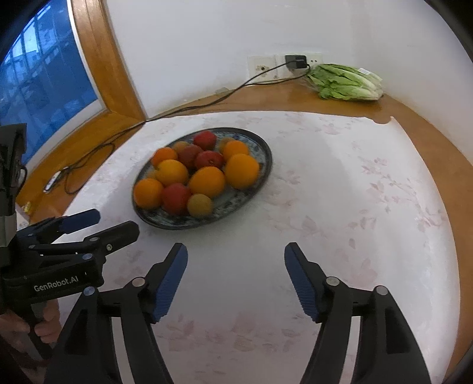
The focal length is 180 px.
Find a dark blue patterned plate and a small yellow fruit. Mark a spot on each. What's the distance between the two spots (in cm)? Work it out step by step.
Dark blue patterned plate: at (232, 199), depth ≈ 18.0 cm
Small yellow fruit: at (199, 204), depth ≈ 15.8 cm
Gap in the image plane ≈ 2.9 cm
Depth gap = 18.0 - 15.8 = 2.2 cm
Distance = √(gap in the image plane² + depth gap²) = √(2.9² + 2.2²) = 3.6 cm
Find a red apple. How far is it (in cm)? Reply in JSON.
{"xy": [206, 139], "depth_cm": 22.5}
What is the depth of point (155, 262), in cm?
15.4
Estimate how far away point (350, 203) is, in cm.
15.5
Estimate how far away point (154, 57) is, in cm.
34.1
